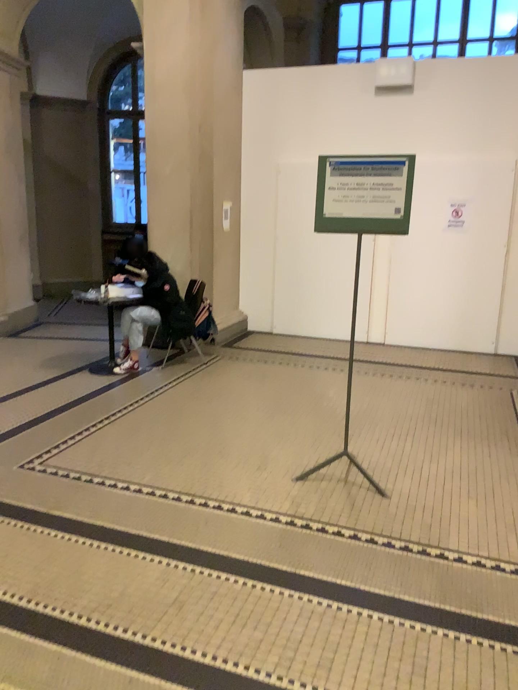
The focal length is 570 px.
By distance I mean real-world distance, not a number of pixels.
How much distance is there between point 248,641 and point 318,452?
5.71ft

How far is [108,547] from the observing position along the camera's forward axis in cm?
260

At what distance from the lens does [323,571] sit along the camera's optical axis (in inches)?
98.0

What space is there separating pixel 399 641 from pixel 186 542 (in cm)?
104

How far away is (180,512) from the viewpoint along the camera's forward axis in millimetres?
2926

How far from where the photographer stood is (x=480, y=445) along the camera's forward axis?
12.7 feet

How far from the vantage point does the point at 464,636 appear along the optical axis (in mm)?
2105

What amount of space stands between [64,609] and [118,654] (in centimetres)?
33

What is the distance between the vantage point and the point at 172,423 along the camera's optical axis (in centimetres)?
417

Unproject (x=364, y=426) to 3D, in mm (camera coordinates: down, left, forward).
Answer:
(651, -782, 4215)

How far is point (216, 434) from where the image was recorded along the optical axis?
13.1 feet

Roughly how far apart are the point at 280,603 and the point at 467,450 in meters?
2.03

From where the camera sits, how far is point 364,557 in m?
2.59

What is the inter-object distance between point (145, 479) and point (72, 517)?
0.51m

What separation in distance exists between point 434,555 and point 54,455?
228 cm

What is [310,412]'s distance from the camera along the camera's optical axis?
448 cm

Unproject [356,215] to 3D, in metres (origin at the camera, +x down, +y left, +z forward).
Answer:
(-0.65, -0.52, 3.04)

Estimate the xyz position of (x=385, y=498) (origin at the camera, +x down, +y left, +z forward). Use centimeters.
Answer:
(88, -70, 313)
